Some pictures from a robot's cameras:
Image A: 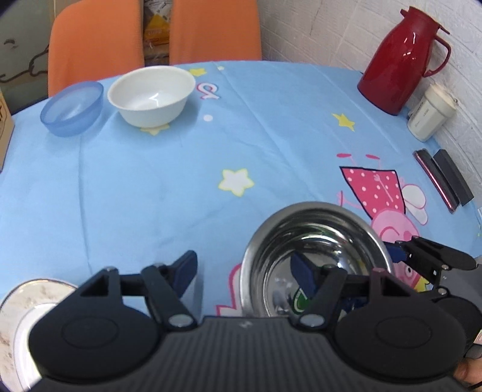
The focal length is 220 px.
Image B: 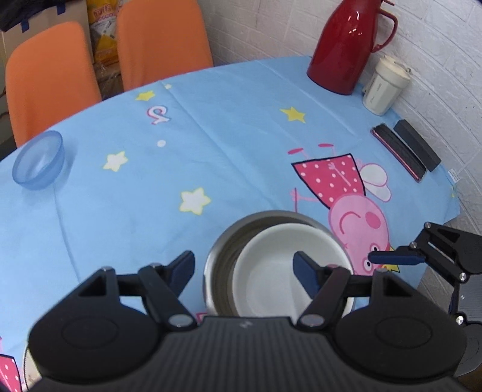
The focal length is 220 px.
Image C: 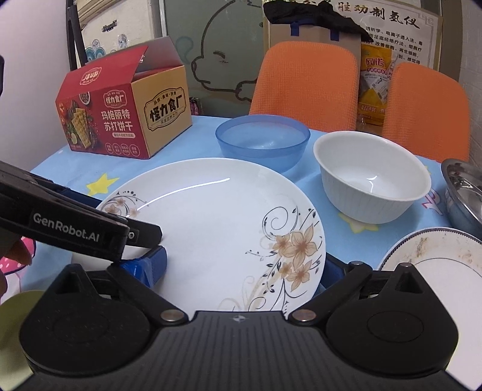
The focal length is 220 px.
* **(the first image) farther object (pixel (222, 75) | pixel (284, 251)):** Pixel (222, 75)
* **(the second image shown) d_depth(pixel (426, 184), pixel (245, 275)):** 7 inches
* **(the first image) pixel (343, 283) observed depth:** 3 inches
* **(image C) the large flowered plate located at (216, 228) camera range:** 6 inches
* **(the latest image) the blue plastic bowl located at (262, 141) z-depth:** 11 inches
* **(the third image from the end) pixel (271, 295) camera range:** 7 inches
